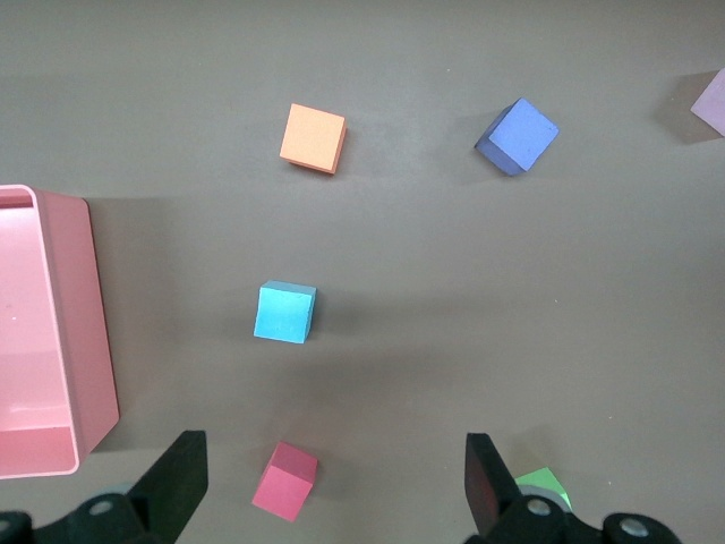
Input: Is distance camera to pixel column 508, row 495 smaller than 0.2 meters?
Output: Yes.
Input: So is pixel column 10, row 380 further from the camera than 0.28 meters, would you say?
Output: Yes.
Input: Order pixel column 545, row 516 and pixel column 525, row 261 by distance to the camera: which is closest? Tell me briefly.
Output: Closer: pixel column 545, row 516
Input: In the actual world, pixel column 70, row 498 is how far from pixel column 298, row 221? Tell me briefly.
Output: Close to 0.504 meters.
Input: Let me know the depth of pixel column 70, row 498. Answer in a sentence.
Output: It's roughly 0.609 meters from the lens.
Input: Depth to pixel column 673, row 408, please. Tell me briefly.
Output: Estimated at 0.607 meters.
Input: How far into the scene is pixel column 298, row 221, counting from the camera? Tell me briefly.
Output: 0.559 meters, roughly.
